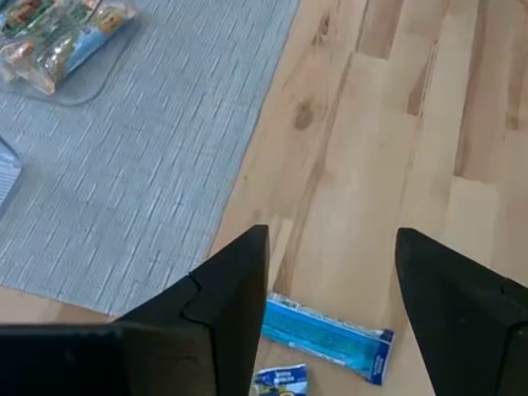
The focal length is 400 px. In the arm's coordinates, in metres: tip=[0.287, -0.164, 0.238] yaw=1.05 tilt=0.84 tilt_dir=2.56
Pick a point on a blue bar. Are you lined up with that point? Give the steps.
Blue bar: pixel (325, 337)
Going straight down, the gripper lands at: (297, 340)
Gap right in the image ~ 0.021 m
Gap up in the image ~ 0.002 m
Image right, in the arm's axes = (cos(yaw), sin(yaw)) = (cos(1.05), sin(1.05)) = (0.498, 0.867)
Image up, in the arm's axes = (-sin(yaw), cos(yaw)) = (-0.867, 0.498)
Move = gap right * image right + gap up * image up = 0.021 * (0.498, 0.867) + 0.002 * (-0.867, 0.498) = (0.009, 0.019) m
Goal = tip + move = (0.287, -0.164) + (0.009, 0.019) = (0.296, -0.145) m
Length of the move = sqrt(0.009**2 + 0.019**2) = 0.021 m
Lined up (within 0.02 m)? 0.021 >= 0.02, so no
